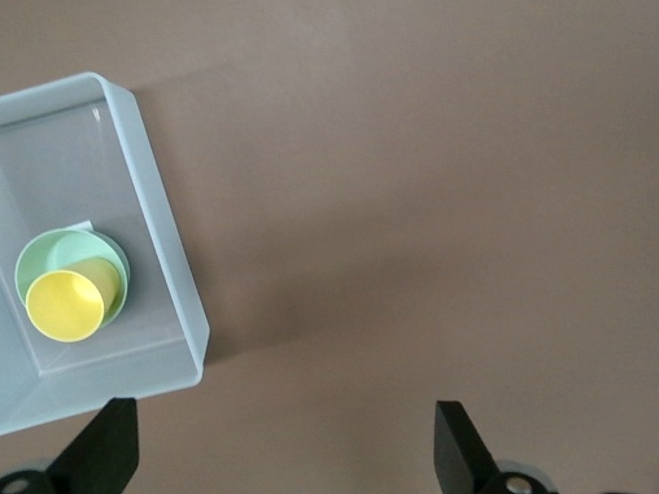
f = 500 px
Operator: Please give distance of the bowl located at (42, 254) from the cup located at (65, 304).
Robot: about 101 millimeters
Operator: What's the grasp width for the cup?
Robot: about 94 millimeters
Operator: Say the depth of the bowl.
Robot: about 566 millimeters
